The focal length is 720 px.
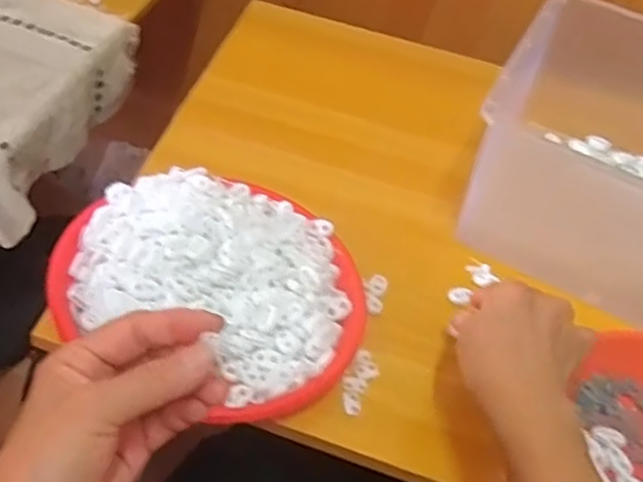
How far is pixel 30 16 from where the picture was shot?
0.776 meters

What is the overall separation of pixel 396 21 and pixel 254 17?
336 millimetres

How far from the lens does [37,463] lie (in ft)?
0.914

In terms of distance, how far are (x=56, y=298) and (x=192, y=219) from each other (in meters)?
0.122

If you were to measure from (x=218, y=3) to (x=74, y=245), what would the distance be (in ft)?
2.256

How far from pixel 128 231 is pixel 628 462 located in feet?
1.309

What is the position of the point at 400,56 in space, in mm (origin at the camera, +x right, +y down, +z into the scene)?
(87, -218, 861)

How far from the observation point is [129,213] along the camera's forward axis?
0.554 metres

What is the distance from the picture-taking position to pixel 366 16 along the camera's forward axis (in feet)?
3.615

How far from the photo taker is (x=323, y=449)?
1.724 ft

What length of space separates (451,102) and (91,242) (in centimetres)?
48.1

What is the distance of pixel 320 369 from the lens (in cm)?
52.0

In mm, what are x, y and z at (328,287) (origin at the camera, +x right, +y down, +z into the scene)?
(2, 36, 571)

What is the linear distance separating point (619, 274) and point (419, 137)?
26.9 cm

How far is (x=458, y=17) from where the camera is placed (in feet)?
3.573

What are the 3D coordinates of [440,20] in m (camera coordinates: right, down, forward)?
(0.169, -0.328, 1.097)

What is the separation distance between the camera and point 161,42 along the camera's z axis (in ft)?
4.315

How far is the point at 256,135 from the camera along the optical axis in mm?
762
